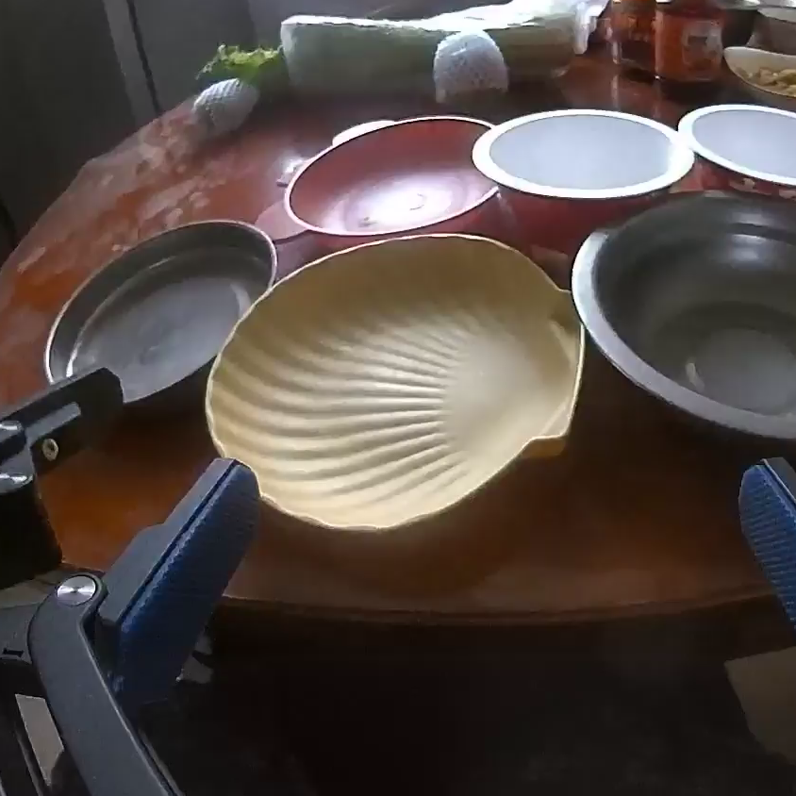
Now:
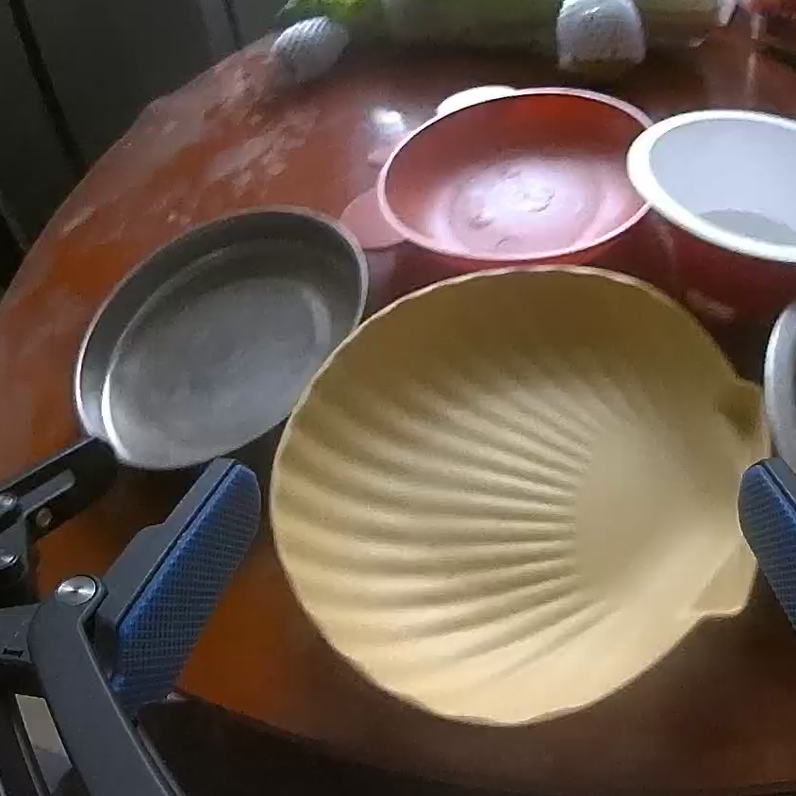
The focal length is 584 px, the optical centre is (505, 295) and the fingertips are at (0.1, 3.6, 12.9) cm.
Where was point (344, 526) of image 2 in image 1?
[263, 426]
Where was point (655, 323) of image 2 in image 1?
[499, 266]
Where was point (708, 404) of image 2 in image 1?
[544, 317]
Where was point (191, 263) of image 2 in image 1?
[136, 273]
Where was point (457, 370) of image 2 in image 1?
[347, 316]
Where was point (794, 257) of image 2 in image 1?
[597, 195]
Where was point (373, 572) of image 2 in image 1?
[285, 455]
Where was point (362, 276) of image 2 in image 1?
[273, 260]
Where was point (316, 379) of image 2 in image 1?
[238, 325]
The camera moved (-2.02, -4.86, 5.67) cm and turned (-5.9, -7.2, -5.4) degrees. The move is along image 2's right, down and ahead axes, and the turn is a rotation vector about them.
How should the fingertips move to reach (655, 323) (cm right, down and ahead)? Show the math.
Match in image 1: (499, 266)
Lens distortion: small
With the camera's turn undone = (499, 266) rotated by (5.9, 7.2, 5.4) degrees = (579, 208)
Disparity in y = 208 - 323 = -115 px
Pixels from centre = 208 - 295 = -87 px
Depth = (focal length * move down - pixels from centre * move ahead) / disparity = (584 * (-4.86) - (-87) * 5.67) / (-115) = (-2838.24 - (-493.29)) / (-115) = -2344.95 / (-115) = 20.4 cm
Right of the camera = (x - centre x) * depth / focal length = (655 - 505) * 20.4 / 584 = 5.2 cm
Down from the camera = (y - centre y) * depth / focal length = (323 - 295) * 20.4 / 584 = 1.0 cm
Offset = (right, down, depth) - fingertips = (5.2, 1.0, 20.4) - (0.1, 3.6, 12.9) = (5.1, -2.6, 7.5) cm
Between the fingers? no
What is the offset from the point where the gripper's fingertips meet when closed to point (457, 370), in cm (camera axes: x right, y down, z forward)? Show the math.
Match in image 1: (347, 316)
Lens distortion: small
With the camera's turn undone = (347, 316) rotated by (5.9, 7.2, 5.4) degrees = (425, 245)
Disparity in y = 245 - 370 = -125 px
Pixels from centre = 245 - 295 = -50 px
Depth = (focal length * move down - pixels from centre * move ahead) / disparity = (584 * (-4.86) - (-50) * 5.67) / (-125) = (-2838.24 - (-283.5)) / (-125) = -2554.74 / (-125) = 20.4 cm
Right of the camera = (x - centre x) * depth / focal length = (457 - 505) * 20.4 / 584 = -1.7 cm
Down from the camera = (y - centre y) * depth / focal length = (370 - 295) * 20.4 / 584 = 2.6 cm
Offset = (right, down, depth) - fingertips = (-1.7, 2.6, 20.4) - (0.1, 3.6, 12.9) = (-1.8, -1.0, 7.5) cm
Between the fingers? no
